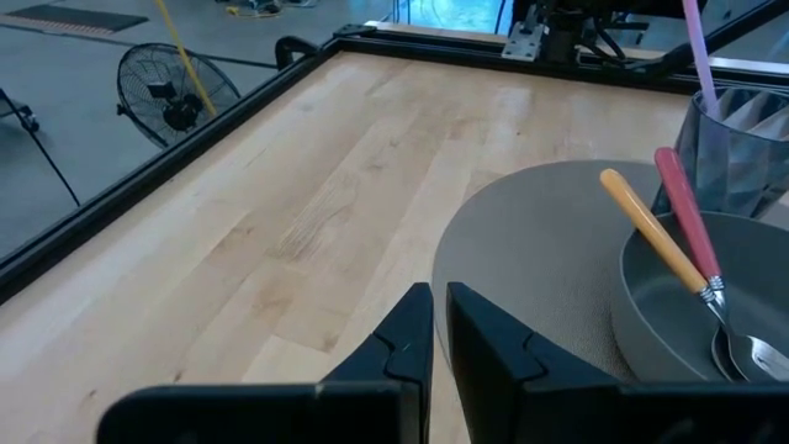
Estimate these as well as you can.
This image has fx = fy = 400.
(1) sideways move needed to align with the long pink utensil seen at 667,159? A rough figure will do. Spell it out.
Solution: eighteen centimetres right
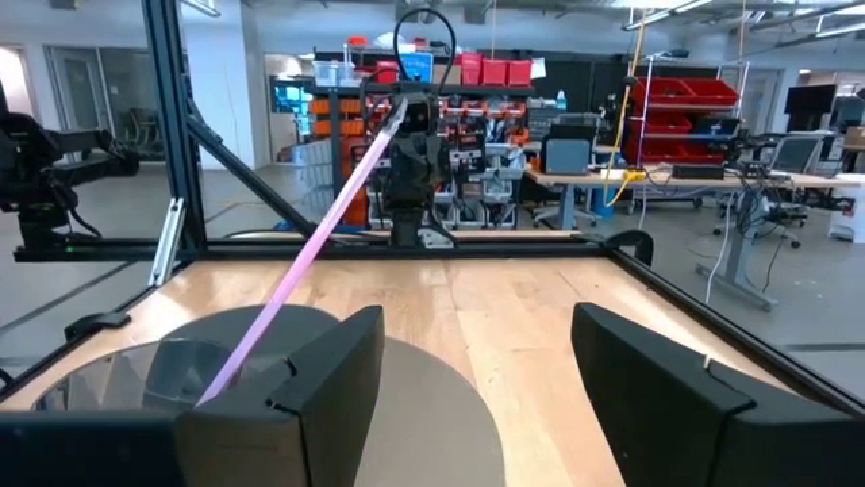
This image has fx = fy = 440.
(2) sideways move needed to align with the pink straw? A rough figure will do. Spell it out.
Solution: eleven centimetres left
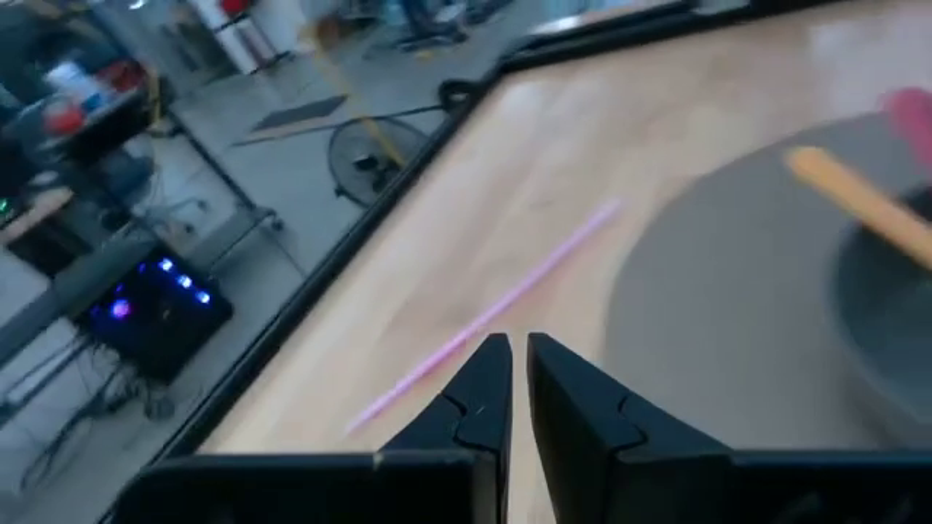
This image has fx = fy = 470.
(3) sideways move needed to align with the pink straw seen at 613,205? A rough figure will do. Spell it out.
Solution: eleven centimetres right
